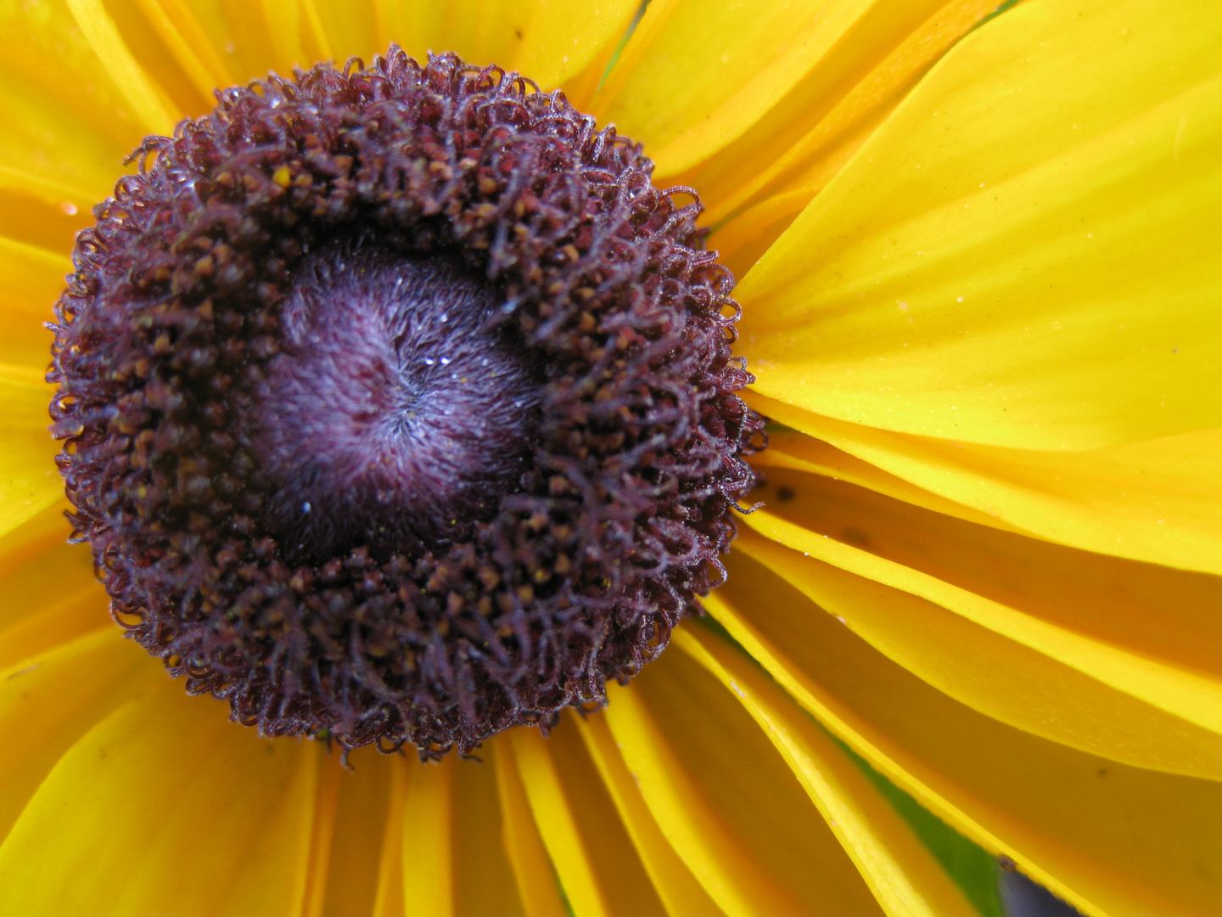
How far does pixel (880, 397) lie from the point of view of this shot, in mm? 38 mm.
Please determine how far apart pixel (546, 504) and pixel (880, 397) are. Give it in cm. About 1 cm.
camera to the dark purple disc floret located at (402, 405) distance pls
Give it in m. The camera is 0.04 m from the dark purple disc floret located at (402, 405).
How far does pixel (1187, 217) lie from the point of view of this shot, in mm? Maybe 33 mm.
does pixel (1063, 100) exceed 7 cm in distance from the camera nope
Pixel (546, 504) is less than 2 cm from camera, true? nope
